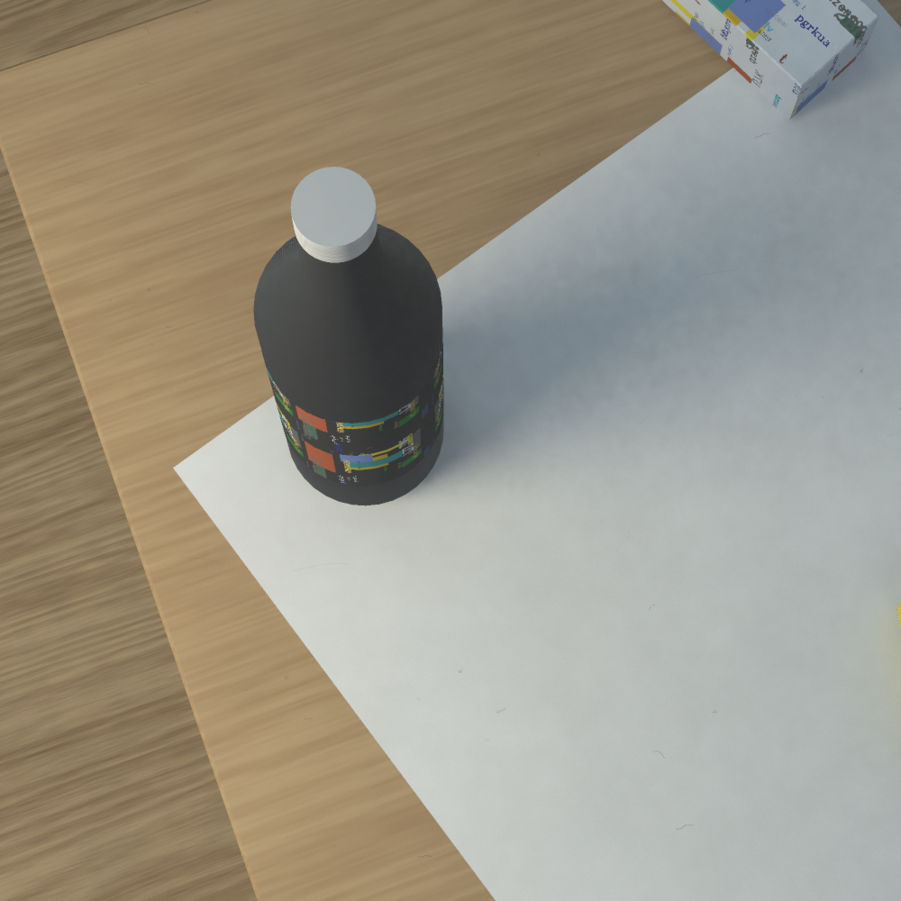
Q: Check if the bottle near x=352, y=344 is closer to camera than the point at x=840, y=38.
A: yes
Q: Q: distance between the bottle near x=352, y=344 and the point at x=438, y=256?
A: About 247 mm, straight-line.
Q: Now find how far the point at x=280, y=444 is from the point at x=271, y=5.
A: About 231 mm.
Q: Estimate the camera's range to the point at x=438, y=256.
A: 1106 mm.
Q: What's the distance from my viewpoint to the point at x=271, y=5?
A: It's 1140 mm away.
